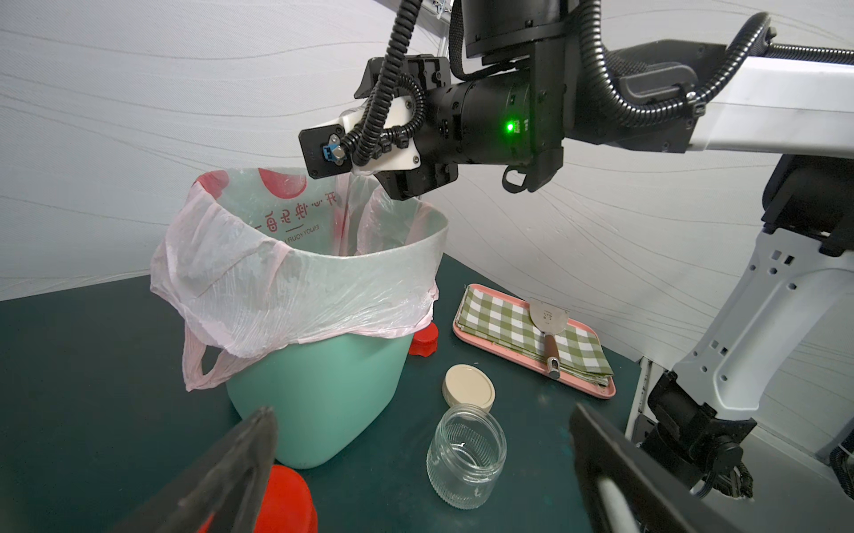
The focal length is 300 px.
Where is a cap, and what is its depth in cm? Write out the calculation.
Location: (467, 385)
Edge pixels: (443, 383), (494, 390)
Size in pixels = √((494 - 443)² + (390 - 383)²) = 51 px
Real size ≈ 8.1 cm
Distance = focal length · real size / size in pixels = 300 · 8.1 / 51 = 47.6 cm
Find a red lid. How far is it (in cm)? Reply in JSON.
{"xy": [419, 347], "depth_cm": 50.1}
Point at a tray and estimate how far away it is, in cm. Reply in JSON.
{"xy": [594, 389], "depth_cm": 52.3}
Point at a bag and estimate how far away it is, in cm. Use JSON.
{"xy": [289, 258], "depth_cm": 20.2}
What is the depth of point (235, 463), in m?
0.076
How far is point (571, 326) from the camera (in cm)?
67.8
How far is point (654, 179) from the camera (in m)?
0.594
